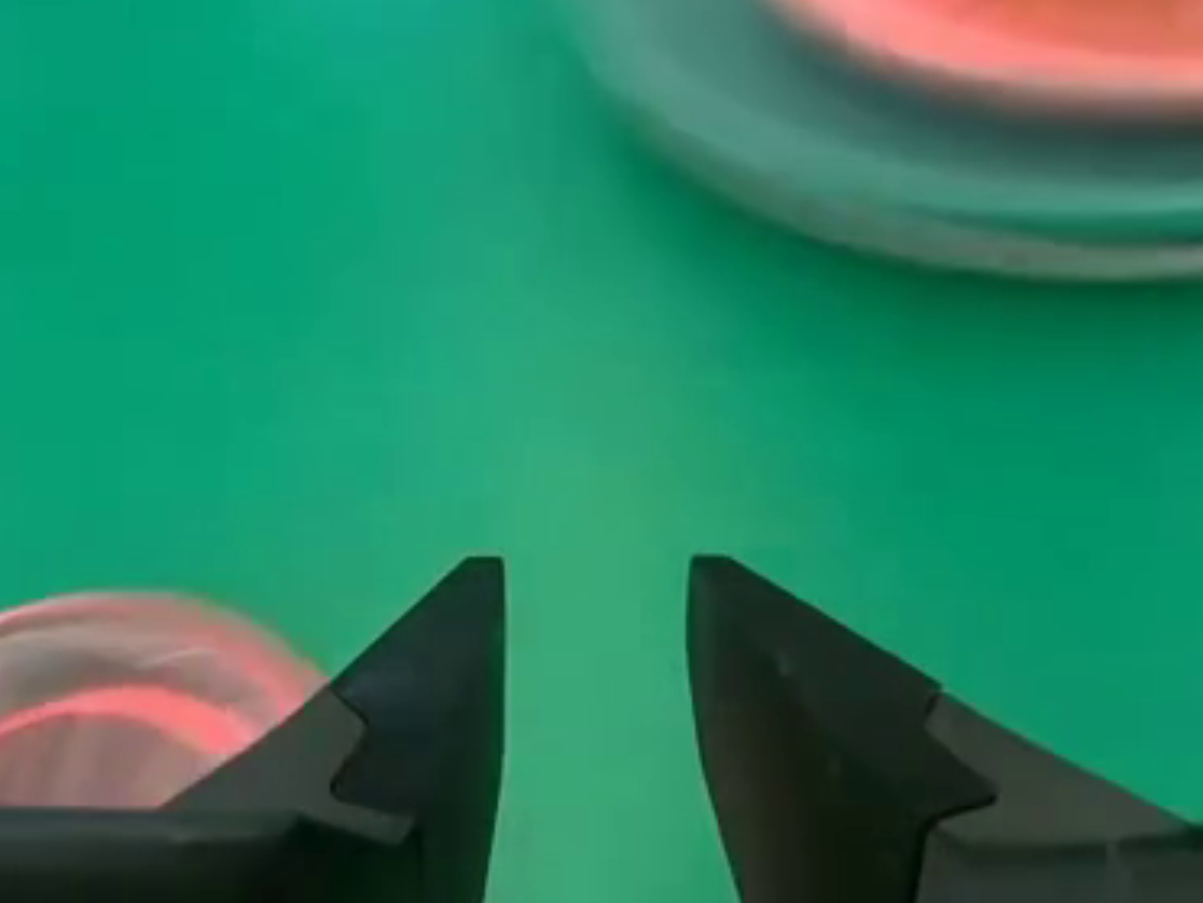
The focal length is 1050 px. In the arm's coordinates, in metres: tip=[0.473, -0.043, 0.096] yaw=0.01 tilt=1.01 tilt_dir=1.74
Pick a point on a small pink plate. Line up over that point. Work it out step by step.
Small pink plate: at (69, 697)
Spot straight below the gripper: (681, 835)
Offset right in the picture ≈ -0.125 m
Offset up in the picture ≈ 0.034 m
Picture right, in the arm's axes = (cos(yaw), sin(yaw)) = (cos(0.01), sin(0.01)) = (1.000, 0.010)
Picture up, in the arm's axes = (-sin(yaw), cos(yaw)) = (-0.010, 1.000)
Move = offset right * picture right + offset up * picture up = -0.125 * (1.000, 0.010) + 0.034 * (-0.010, 1.000) = (-0.125, 0.033) m
New position = tip + move = (0.473, -0.043) + (-0.125, 0.033) = (0.348, -0.010) m
Length of the move = sqrt((-0.125)^2 + 0.033^2) = 0.129 m
Lined up before the move (within 0.02 m)? 0.129 >= 0.02, so no
